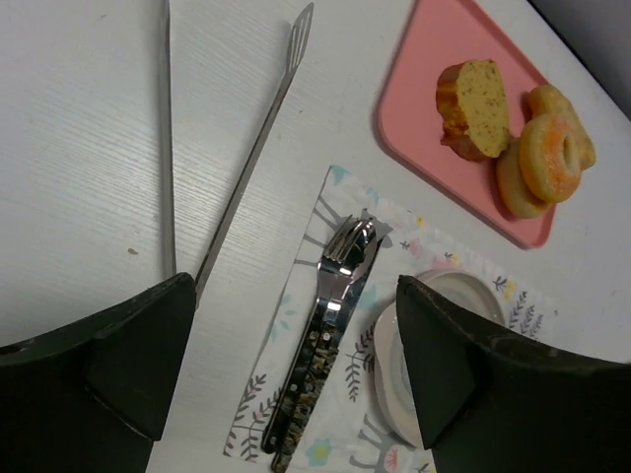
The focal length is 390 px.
Which is closer to where the photo was taken from, point (x=390, y=362) or point (x=533, y=91)?
Answer:
point (x=390, y=362)
Which is closer to where the photo was taken from, point (x=129, y=83) or point (x=365, y=117)?
Answer:
point (x=129, y=83)
Which is closer to where the photo was taken from, point (x=135, y=345) or point (x=49, y=71)?
Answer:
point (x=135, y=345)
what is distance of point (x=386, y=243) to the camera
Answer in cm.
Answer:
38.8
Please compute the straight-line distance between point (x=49, y=71) and point (x=129, y=83). Answer in cm.
Answer:
4.9
